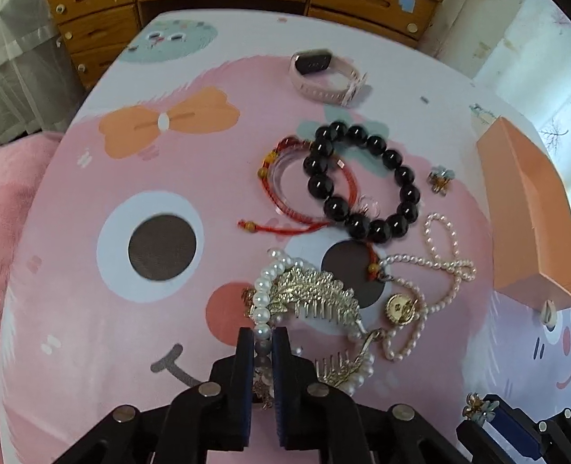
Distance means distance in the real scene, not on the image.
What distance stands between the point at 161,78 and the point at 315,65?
5.42 inches

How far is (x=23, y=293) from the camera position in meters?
0.12

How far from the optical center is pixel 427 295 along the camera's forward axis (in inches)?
6.24

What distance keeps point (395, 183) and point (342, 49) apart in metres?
0.19

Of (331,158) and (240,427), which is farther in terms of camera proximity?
(331,158)

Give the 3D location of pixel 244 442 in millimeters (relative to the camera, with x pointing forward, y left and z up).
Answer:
(58, 10, -56)

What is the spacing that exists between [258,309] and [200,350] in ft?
0.13

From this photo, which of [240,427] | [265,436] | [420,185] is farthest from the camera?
[420,185]

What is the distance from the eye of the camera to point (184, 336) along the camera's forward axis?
12.8cm

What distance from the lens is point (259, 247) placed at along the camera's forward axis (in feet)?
0.50

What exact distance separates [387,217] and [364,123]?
0.09m

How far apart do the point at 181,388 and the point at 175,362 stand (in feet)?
0.05

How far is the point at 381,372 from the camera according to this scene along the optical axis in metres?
0.14

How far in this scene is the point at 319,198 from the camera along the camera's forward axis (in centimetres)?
15.4

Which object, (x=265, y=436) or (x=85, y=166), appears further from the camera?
(x=85, y=166)

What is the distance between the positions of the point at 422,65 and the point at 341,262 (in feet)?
1.05

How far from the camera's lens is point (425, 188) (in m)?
0.19

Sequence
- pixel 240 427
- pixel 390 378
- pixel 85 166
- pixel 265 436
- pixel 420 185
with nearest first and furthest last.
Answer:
pixel 240 427 → pixel 265 436 → pixel 390 378 → pixel 85 166 → pixel 420 185

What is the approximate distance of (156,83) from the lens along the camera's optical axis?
0.659 feet

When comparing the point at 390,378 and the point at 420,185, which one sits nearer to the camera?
the point at 390,378

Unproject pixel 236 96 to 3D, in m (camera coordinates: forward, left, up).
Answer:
(0.201, 0.037, 0.111)

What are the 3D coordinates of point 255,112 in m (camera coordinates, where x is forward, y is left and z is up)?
(0.196, 0.021, 0.092)

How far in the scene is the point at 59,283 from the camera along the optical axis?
0.12m
